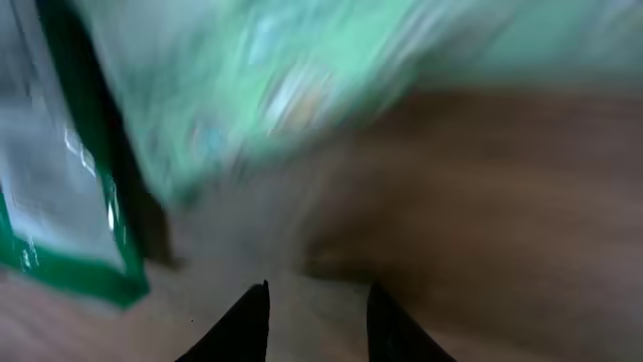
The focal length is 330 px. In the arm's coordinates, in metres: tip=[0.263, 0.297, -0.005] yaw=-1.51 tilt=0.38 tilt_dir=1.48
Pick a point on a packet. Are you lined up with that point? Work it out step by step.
Packet: at (300, 81)
Where the gripper would land: (326, 285)
Gap right in the image ≈ -0.006 m
Gap up in the image ≈ 0.059 m
Image right, in the arm's axes = (cos(yaw), sin(yaw)) = (cos(-1.51), sin(-1.51)) = (0.061, -0.998)
Image up, in the arm's axes = (-sin(yaw), cos(yaw)) = (0.998, 0.061)
Move = gap right × image right + gap up × image up = -0.006 × (0.061, -0.998) + 0.059 × (0.998, 0.061) = (0.059, 0.010) m
Goal = tip + move = (0.263, 0.297) + (0.059, 0.010) = (0.322, 0.307) m
Distance to move = √(0.059² + 0.010²) = 0.060 m
Lined up (within 0.02 m)? 0.060 ≥ 0.02, so no
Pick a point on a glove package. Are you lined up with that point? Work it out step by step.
Glove package: at (60, 181)
Where the gripper would land: (326, 285)
Gap right in the image ≈ -0.097 m
Gap up in the image ≈ 0.024 m
Image right, in the arm's axes = (cos(yaw), sin(yaw)) = (cos(-1.51), sin(-1.51)) = (0.061, -0.998)
Image up, in the arm's axes = (-sin(yaw), cos(yaw)) = (0.998, 0.061)
Move = gap right × image right + gap up × image up = -0.097 × (0.061, -0.998) + 0.024 × (0.998, 0.061) = (0.018, 0.098) m
Goal = tip + move = (0.263, 0.297) + (0.018, 0.098) = (0.281, 0.395) m
Distance to move = √(0.018² + 0.098²) = 0.100 m
Lined up (within 0.02 m)? 0.100 ≥ 0.02, so no
